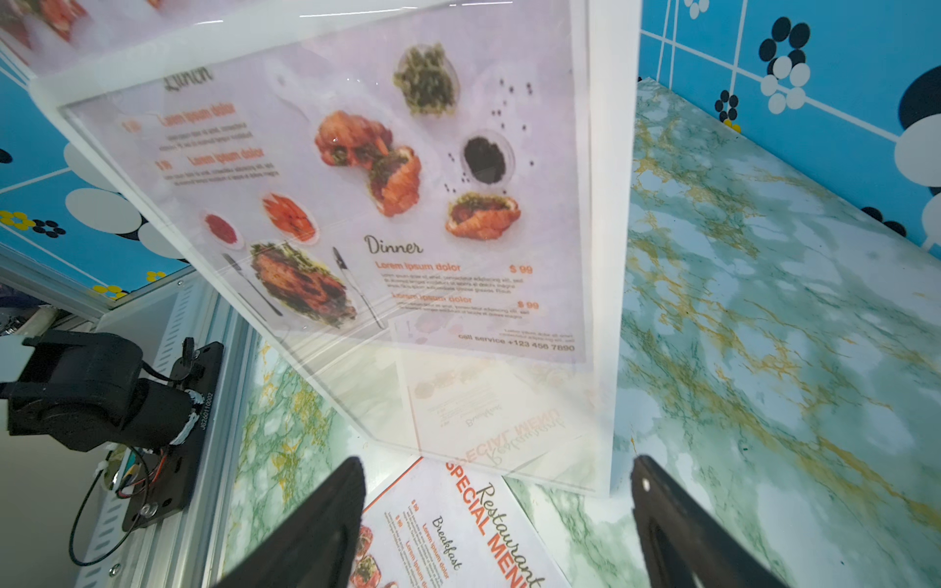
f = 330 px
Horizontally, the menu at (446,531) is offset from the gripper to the left.
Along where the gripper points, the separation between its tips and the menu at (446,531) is 9.6 centimeters.
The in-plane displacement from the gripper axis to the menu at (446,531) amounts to 3.7 centimeters to the left and 20.2 centimeters down.
